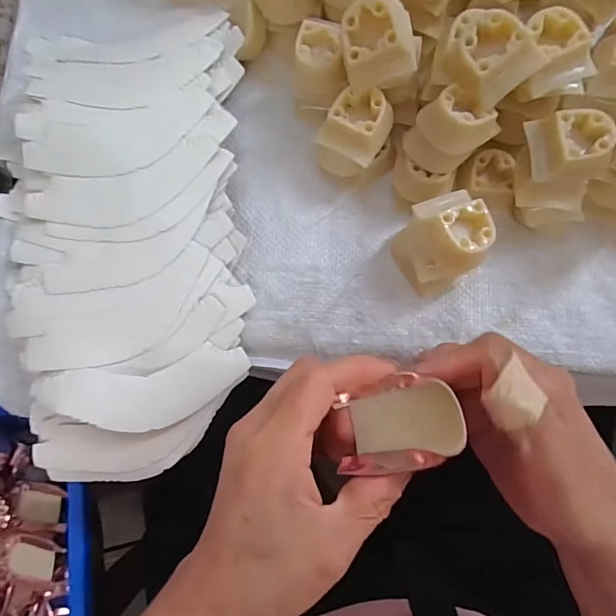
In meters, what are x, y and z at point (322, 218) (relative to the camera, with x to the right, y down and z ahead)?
(0.010, -0.060, 0.286)

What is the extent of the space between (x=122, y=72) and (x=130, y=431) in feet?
0.735

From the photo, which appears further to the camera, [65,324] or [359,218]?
[359,218]

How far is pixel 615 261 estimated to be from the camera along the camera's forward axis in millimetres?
284

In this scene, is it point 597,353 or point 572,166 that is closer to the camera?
point 572,166

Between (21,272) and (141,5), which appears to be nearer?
(21,272)

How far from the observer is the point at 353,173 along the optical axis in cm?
28.9

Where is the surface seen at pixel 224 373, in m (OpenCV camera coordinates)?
(-0.050, 0.039, 0.257)

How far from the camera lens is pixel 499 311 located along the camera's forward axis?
275 millimetres

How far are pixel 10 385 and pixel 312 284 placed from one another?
201mm

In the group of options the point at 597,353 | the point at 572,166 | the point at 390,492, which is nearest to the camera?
the point at 390,492

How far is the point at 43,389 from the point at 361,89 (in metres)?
0.254

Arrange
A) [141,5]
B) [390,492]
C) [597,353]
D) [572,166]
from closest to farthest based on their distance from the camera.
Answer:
[390,492], [572,166], [597,353], [141,5]

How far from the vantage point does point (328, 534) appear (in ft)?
0.568

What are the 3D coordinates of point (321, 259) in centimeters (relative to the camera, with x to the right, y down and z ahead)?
(0.9, -3.2, 27.8)

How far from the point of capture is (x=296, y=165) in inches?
11.61

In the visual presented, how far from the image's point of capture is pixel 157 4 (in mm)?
328

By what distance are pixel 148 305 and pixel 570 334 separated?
0.862 feet

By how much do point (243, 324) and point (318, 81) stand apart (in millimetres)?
162

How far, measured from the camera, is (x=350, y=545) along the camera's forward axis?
0.572 ft

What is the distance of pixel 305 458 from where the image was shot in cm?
17.4

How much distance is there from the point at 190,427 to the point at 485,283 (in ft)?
0.675

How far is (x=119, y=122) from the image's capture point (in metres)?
0.263
